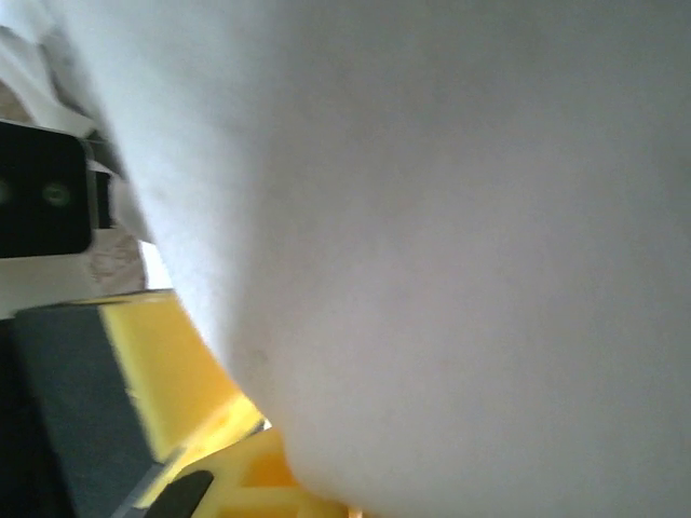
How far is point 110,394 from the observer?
0.088 meters

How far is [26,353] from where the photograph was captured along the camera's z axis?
0.331ft

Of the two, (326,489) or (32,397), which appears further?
(32,397)

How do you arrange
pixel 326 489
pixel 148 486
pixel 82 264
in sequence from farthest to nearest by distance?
pixel 82 264
pixel 148 486
pixel 326 489

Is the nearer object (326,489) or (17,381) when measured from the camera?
(326,489)

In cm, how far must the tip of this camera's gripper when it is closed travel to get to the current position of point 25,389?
8.1

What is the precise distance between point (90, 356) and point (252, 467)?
4.8cm

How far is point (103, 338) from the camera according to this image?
0.286ft

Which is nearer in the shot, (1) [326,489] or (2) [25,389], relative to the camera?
(1) [326,489]

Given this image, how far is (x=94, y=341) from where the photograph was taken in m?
0.089

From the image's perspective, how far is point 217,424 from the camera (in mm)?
92

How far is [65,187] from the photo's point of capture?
0.143 meters

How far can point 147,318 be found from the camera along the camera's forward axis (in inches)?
3.47

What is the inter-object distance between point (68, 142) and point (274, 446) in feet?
0.433

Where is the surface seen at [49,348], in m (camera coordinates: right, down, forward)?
(-0.069, 0.021, 0.096)

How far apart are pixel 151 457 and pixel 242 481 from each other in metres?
0.033

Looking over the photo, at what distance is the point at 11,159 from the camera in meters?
0.128

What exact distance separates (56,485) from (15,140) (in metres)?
0.101

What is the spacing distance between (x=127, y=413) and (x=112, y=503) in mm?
23

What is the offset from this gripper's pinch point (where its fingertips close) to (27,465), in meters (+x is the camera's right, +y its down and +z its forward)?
(-0.081, 0.016, 0.010)

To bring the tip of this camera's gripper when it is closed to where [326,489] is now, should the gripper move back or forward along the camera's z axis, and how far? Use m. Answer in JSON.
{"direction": "back", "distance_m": 0.035}

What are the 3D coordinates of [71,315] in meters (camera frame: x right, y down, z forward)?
(-0.061, 0.013, 0.092)

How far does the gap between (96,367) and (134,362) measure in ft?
0.037

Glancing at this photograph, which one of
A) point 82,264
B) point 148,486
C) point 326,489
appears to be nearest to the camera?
point 326,489

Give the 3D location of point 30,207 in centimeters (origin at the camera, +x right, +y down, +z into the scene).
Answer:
(-10.2, -1.6, 13.3)

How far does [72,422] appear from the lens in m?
0.095
